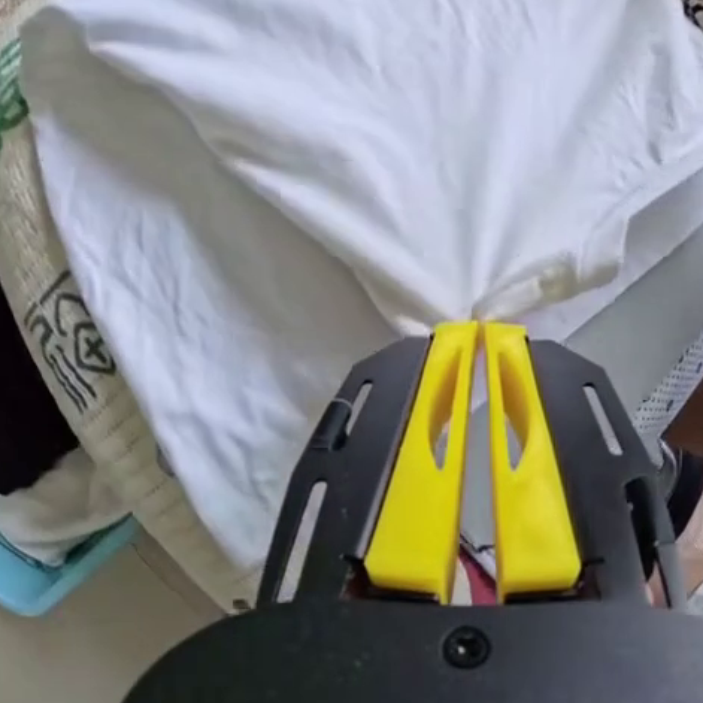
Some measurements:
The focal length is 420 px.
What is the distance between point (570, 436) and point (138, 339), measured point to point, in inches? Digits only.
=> 7.2
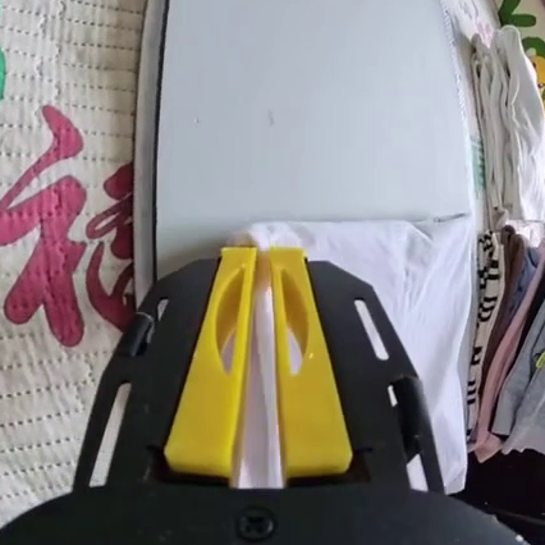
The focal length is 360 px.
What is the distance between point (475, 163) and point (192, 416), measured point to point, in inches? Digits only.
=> 20.4
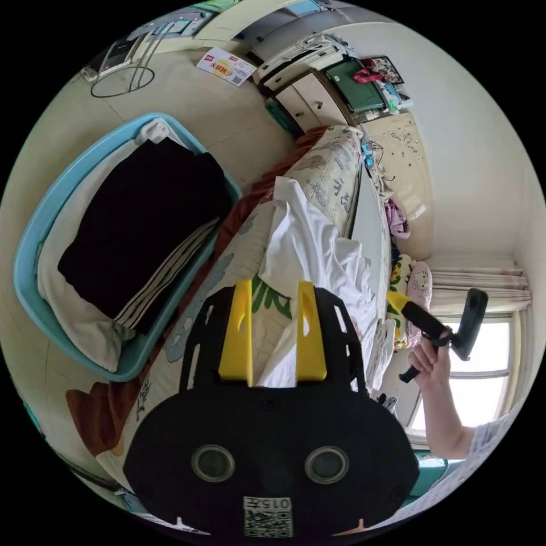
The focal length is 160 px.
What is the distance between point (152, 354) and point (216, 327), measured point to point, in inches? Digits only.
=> 9.0
